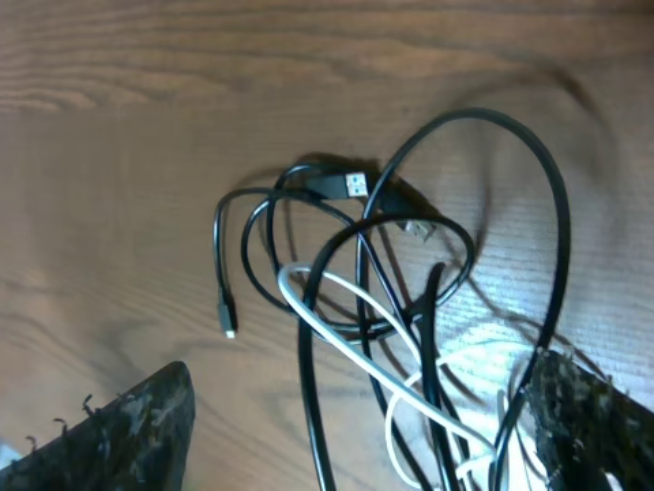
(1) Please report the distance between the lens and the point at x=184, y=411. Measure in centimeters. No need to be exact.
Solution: 9 cm
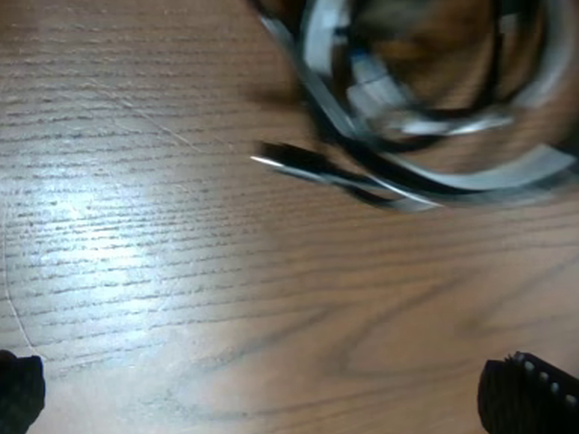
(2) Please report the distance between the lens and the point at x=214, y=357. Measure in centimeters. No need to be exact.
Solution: 23 cm
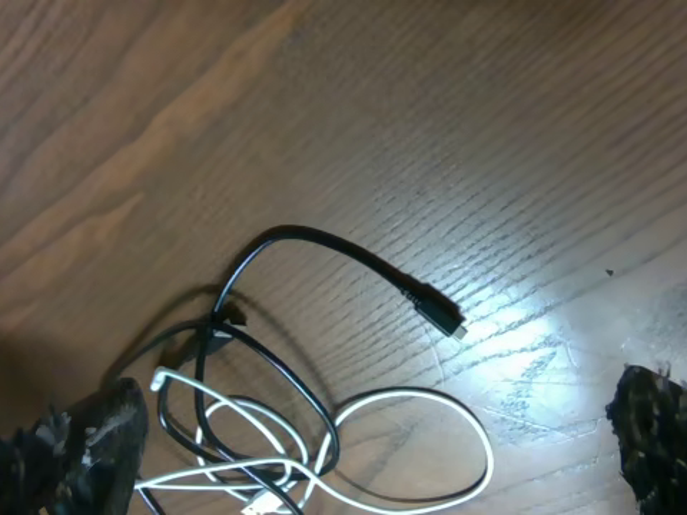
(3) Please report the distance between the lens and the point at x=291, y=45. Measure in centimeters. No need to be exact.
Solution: 19 cm
